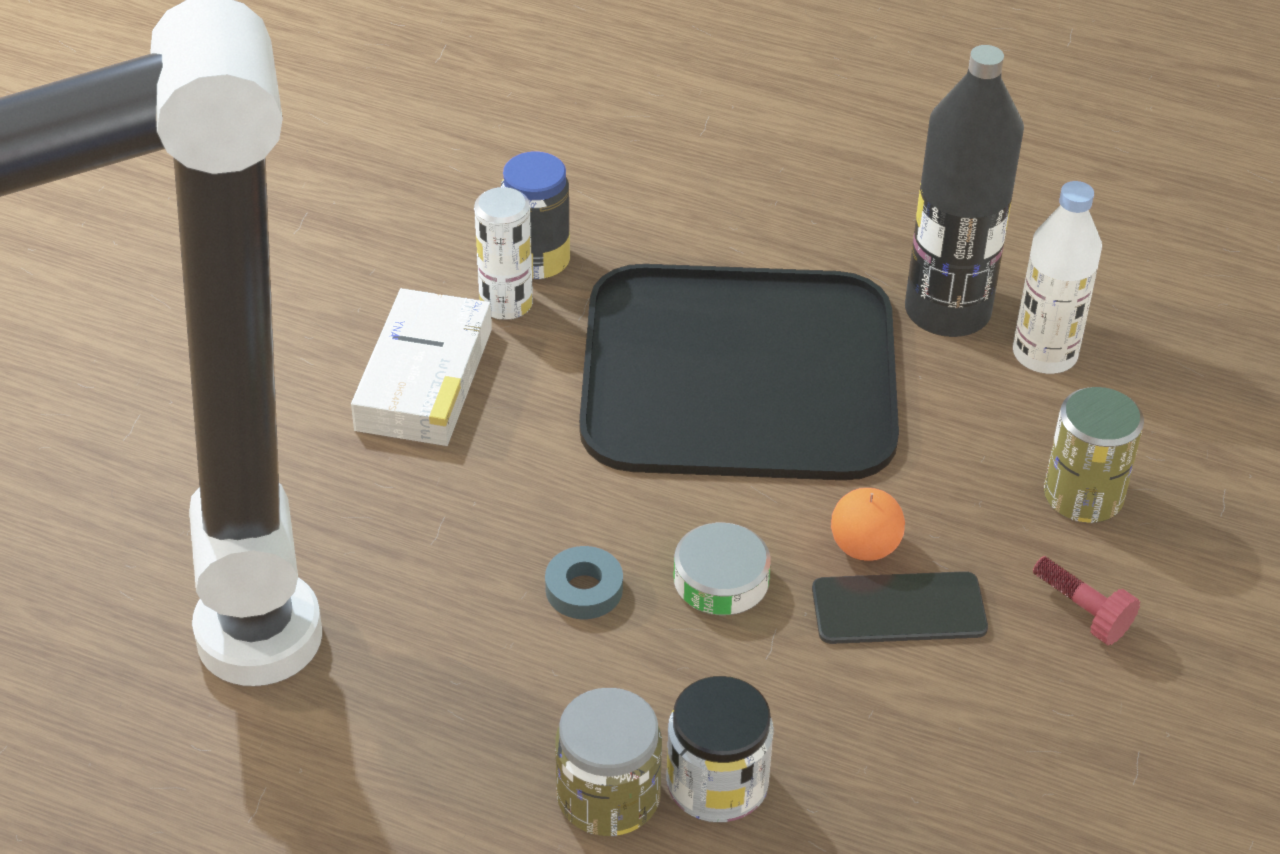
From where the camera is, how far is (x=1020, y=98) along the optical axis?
2447 mm

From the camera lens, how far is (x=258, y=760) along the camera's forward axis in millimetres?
1811

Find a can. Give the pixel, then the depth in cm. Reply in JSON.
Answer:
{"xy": [1093, 454], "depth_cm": 193.7}

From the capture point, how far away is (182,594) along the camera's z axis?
6.344 ft

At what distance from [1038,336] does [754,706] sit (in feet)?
1.864

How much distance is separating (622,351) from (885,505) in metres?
0.348

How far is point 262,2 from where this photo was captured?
2.557m

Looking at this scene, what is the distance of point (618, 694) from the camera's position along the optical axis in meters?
1.743

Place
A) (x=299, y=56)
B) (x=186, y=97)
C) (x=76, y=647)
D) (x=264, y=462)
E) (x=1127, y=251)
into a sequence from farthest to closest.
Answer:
(x=299, y=56)
(x=1127, y=251)
(x=76, y=647)
(x=264, y=462)
(x=186, y=97)

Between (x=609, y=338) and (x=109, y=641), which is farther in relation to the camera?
(x=609, y=338)

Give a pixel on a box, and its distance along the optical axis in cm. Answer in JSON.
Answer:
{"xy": [422, 367], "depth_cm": 208.3}

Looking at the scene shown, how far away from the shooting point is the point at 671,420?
82.14 inches

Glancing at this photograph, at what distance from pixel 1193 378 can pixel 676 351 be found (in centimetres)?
50.6

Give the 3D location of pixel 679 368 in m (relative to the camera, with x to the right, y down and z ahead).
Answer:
(0.039, -0.057, 2.136)

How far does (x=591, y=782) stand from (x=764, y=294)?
2.201ft

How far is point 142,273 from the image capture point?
222.7 centimetres

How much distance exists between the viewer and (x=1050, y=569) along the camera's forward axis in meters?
1.924

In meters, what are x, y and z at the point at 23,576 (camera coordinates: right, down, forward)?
(-0.549, 0.133, 1.946)

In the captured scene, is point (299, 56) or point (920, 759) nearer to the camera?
point (920, 759)
